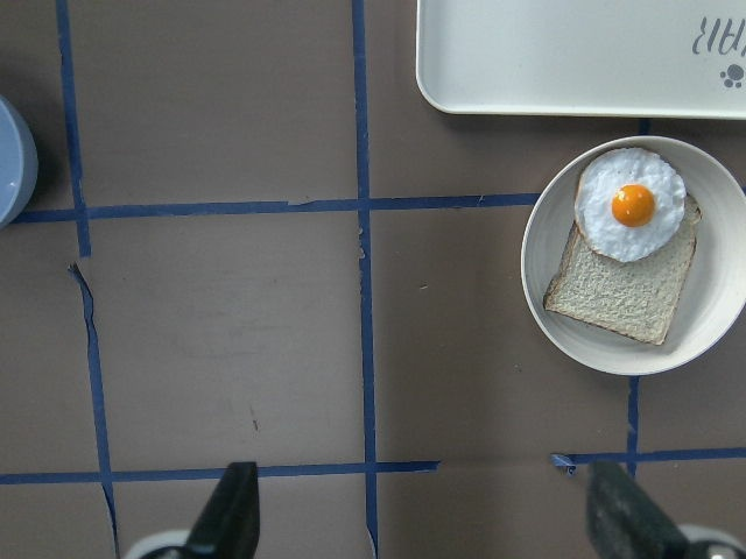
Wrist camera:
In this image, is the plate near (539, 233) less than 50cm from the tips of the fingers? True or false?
True

